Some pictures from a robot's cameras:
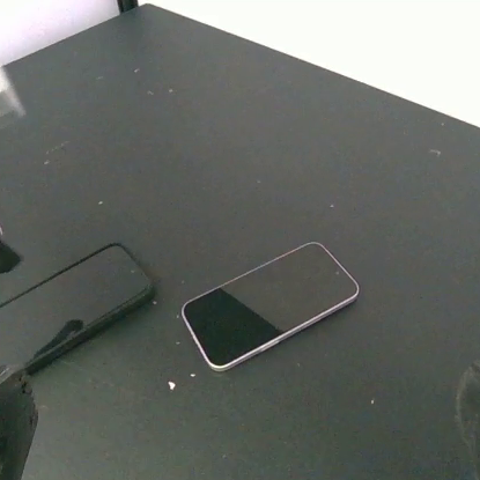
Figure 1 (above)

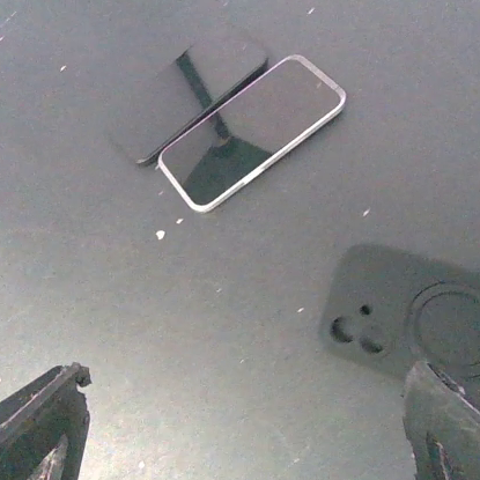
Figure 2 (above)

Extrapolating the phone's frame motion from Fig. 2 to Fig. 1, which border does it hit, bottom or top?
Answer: bottom
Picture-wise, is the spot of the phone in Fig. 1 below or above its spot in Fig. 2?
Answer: below
